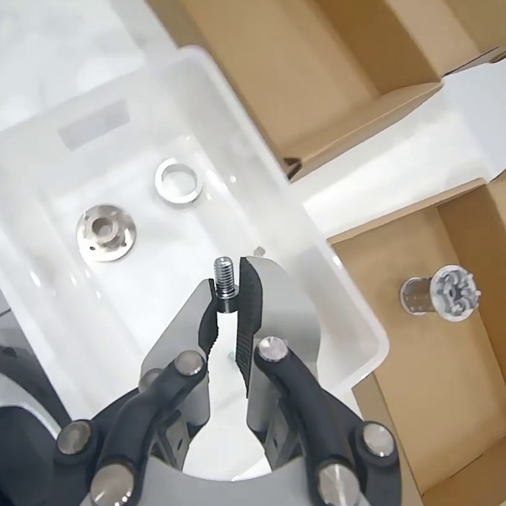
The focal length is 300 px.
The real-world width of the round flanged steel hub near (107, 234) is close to 57 mm.
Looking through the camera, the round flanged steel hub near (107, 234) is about 298 mm away.
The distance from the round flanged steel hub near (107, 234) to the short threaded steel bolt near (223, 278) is 224 mm.
